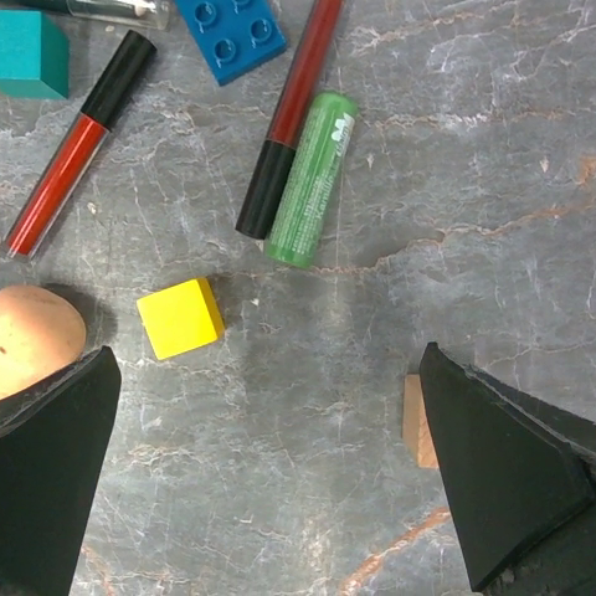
### Which side of the gripper, right or left, faces toward the teal cube at (21, 54) in the camera image?
A. left
B. right
A

### Rotating the image by a half turn, which half holds the peach sponge at (24, 342), right or left?
A. left
B. right
B

### If you subtract the horizontal image position of the teal cube at (21, 54) from that of the black cap at (268, 186), measured from the left edge, is the result positive?
A. yes
B. no
A

### Seen from the camera, does reaching the green tube at (312, 180) from its left put the hand between the peach sponge at (24, 342) and the green tube at (312, 180)?
A. no
B. yes
B

### To turn away from the red lip gloss at (80, 143), should the wrist camera pan right or left?
A. right
B. left
A

### Moving sideways, through which edge could the red lip gloss at (80, 143) leave the frame after the shorter trip: left or right?
A. right
B. left
B

